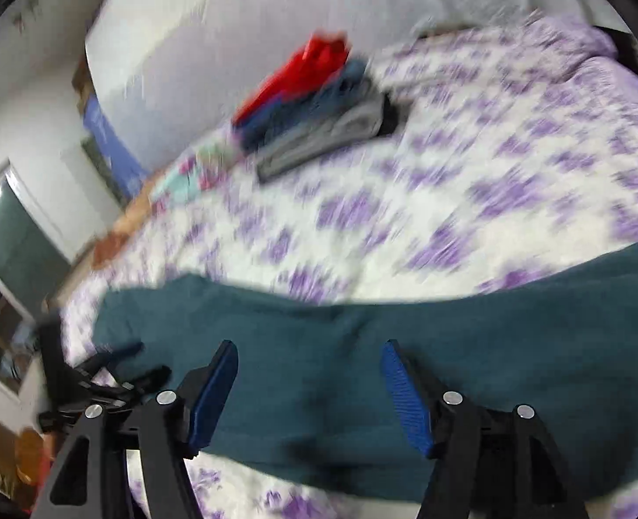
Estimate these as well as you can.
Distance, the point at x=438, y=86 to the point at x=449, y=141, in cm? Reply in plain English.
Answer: Somewhere around 27.9cm.
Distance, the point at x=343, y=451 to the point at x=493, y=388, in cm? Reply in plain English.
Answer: Somewhere around 7.6cm.
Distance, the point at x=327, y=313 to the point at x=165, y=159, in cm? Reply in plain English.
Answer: Somewhere around 132.6cm.
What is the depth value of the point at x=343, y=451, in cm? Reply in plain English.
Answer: The camera is 10.5cm from the point at x=343, y=451.
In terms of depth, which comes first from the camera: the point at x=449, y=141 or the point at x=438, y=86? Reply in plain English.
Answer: The point at x=449, y=141 is closest.
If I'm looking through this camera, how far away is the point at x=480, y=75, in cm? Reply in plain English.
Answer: I'd say 37.4cm.
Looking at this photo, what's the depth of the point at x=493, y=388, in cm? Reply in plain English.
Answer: The depth is 8.9cm.
